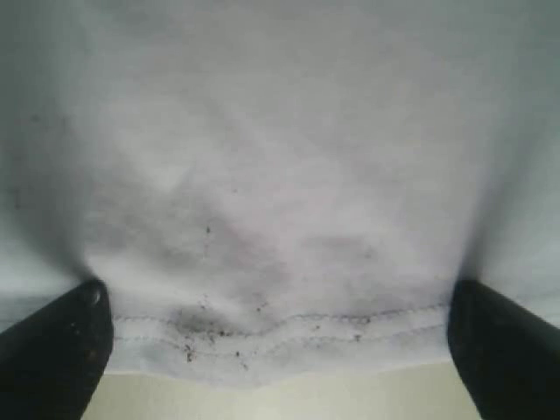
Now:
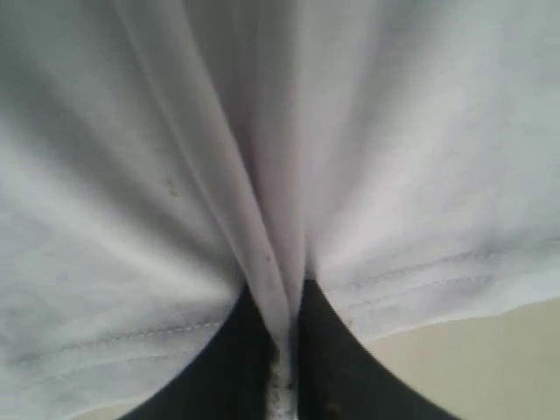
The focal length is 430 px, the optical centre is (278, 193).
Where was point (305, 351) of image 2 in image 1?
on the gripper
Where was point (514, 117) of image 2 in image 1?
out of view
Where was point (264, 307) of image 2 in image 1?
moved
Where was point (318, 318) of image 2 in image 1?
on the gripper
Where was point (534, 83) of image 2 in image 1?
out of view
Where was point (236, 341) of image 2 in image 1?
on the gripper
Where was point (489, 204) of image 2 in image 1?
out of view
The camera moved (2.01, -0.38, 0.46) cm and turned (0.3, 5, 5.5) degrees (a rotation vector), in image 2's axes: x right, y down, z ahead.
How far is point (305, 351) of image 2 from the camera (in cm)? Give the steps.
In image 1: it moves with the camera, so can't triangulate
Depth ~ 8.2 cm
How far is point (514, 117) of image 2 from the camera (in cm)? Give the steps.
In image 1: out of view, so can't triangulate
Depth ~ 10.9 cm
